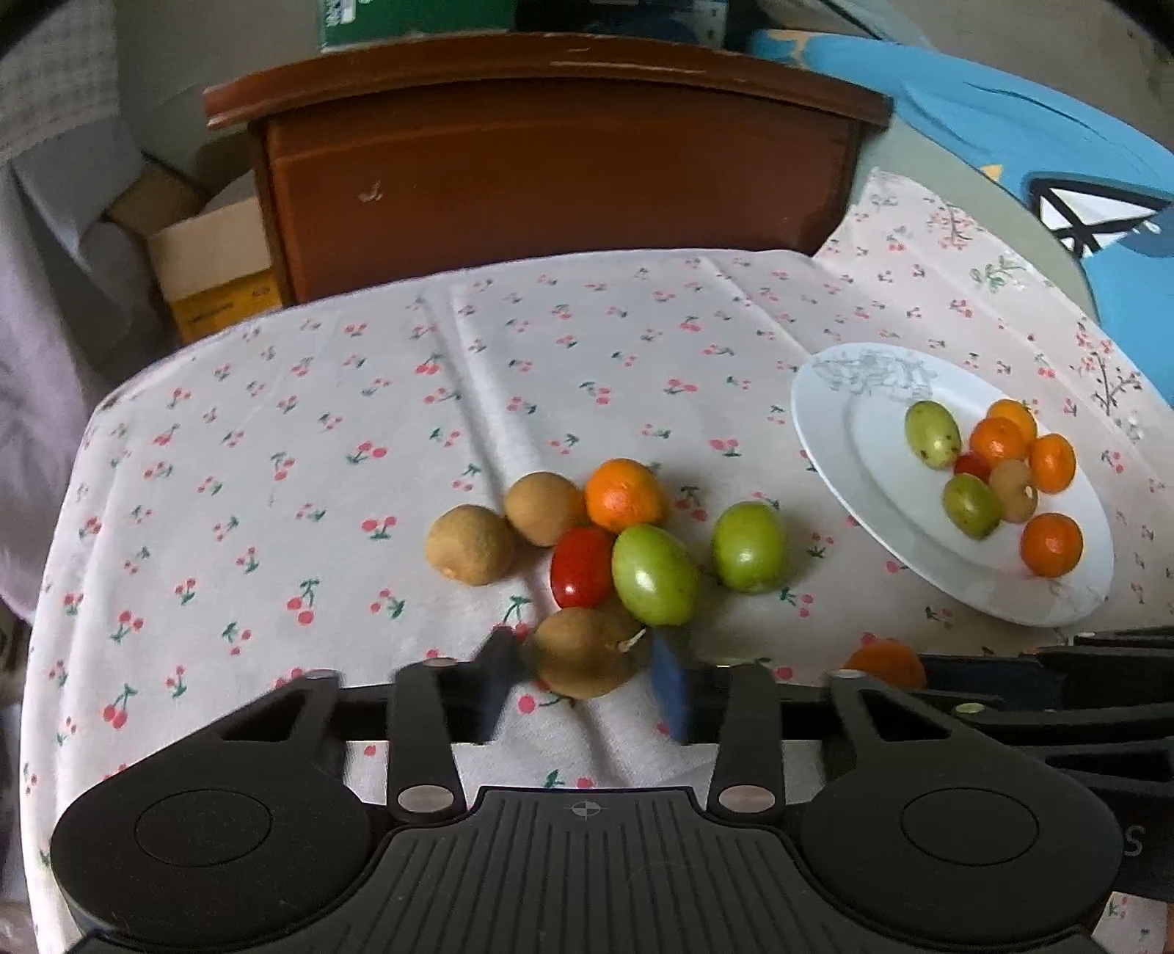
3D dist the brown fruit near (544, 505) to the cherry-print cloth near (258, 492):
134 mm
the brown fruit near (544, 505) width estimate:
26 mm
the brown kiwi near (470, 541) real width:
30 mm
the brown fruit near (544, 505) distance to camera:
187 mm
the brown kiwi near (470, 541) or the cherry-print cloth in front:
the brown kiwi
